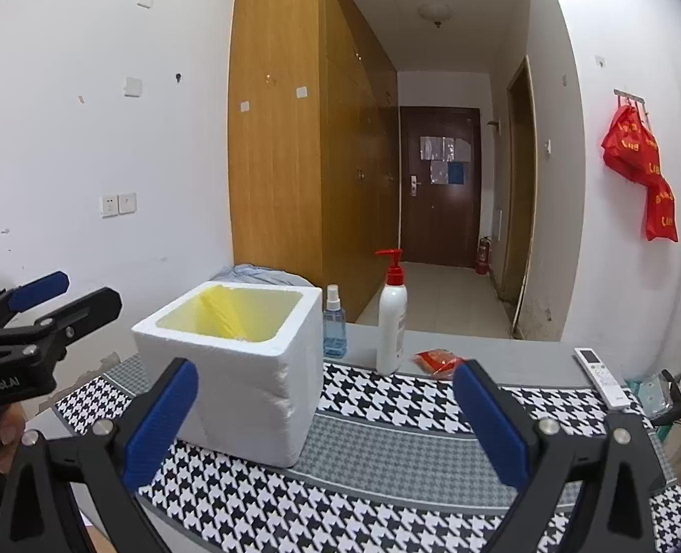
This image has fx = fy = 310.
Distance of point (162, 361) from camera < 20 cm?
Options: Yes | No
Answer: No
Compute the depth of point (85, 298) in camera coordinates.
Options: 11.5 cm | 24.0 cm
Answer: 11.5 cm
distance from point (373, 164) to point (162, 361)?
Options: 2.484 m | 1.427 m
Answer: 2.484 m
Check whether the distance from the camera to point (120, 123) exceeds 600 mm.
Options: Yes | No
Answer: Yes
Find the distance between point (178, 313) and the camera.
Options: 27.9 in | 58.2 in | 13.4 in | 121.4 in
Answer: 13.4 in
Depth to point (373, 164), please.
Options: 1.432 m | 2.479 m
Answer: 2.479 m
